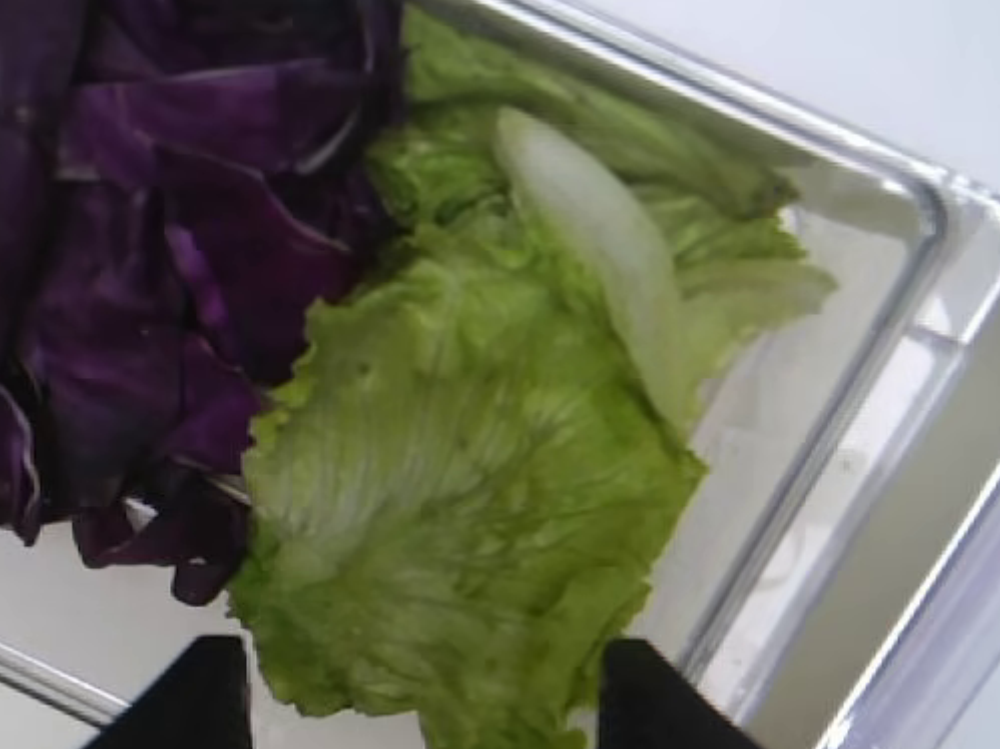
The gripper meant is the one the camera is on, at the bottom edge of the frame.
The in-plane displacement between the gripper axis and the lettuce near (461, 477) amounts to 7 mm right and 3 mm up.
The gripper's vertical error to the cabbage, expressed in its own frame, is 41 mm up.
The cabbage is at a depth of 177 mm.
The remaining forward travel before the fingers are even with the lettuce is 65 mm.
